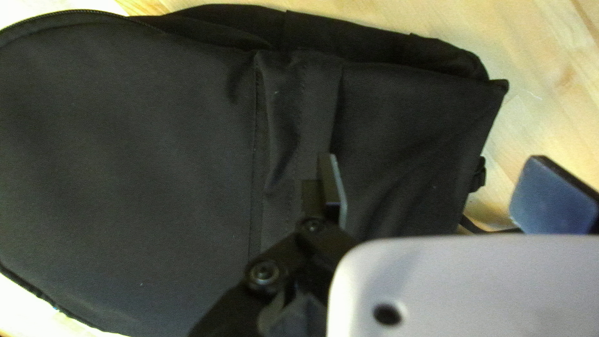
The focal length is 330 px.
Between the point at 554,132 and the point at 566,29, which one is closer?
the point at 566,29

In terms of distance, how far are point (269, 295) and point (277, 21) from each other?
26.1cm

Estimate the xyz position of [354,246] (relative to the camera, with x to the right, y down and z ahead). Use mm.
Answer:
(18, 24, 97)

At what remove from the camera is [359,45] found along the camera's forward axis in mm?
299

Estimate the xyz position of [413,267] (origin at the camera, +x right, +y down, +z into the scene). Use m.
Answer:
(0.026, 0.023, 0.073)

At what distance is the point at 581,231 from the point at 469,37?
25.7cm

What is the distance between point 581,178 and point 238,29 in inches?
15.94

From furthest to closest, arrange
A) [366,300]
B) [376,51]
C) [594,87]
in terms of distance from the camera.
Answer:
1. [594,87]
2. [376,51]
3. [366,300]

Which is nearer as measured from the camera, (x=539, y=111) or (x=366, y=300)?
(x=366, y=300)

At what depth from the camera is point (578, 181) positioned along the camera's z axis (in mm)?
123

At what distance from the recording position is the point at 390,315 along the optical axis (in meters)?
0.07

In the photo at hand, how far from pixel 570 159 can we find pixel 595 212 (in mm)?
324

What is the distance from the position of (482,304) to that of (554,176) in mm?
93

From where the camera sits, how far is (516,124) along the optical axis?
0.35 metres

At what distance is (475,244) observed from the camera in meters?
0.08

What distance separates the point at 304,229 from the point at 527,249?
58 mm

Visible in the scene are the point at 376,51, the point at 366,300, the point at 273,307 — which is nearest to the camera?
the point at 366,300

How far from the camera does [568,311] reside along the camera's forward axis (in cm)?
6.4

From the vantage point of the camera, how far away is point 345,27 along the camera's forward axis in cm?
29.6

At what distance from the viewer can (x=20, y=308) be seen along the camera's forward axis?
373 millimetres

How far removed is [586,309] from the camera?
6.4 centimetres

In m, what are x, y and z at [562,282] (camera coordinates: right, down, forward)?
(0.056, 0.025, 0.069)

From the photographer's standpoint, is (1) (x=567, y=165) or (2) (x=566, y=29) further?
(1) (x=567, y=165)
